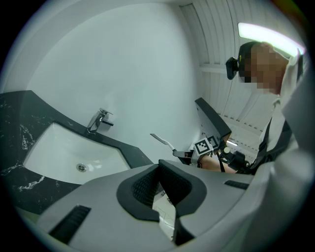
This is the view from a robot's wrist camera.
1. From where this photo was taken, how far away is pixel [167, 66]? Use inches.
26.2 inches
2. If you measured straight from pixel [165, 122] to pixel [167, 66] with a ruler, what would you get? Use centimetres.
66.1 centimetres
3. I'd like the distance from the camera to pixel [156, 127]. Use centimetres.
88.4 centimetres
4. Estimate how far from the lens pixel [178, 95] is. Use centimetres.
98.3 centimetres
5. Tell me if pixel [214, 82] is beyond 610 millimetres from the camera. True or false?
True
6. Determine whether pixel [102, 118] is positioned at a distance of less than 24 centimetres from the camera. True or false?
False
